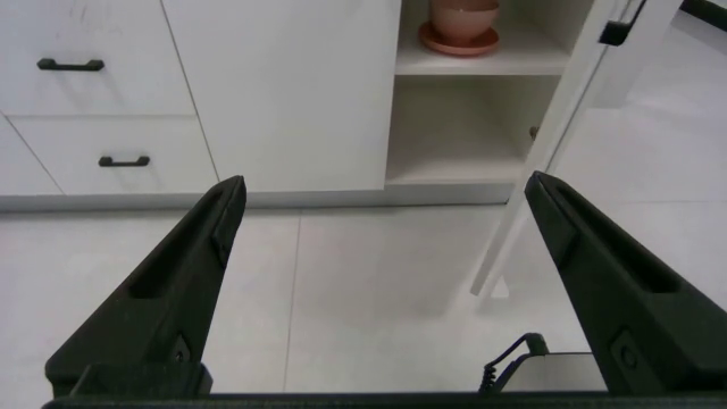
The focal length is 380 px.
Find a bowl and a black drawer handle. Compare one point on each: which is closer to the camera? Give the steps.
Bowl: pixel (462, 17), depth ≈ 73.6 cm
Black drawer handle: pixel (47, 64), depth ≈ 65.3 cm
Depths: 65.3 < 73.6
Answer: black drawer handle
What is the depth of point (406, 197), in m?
1.00
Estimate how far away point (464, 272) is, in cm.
88.8
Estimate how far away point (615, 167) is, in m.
1.22
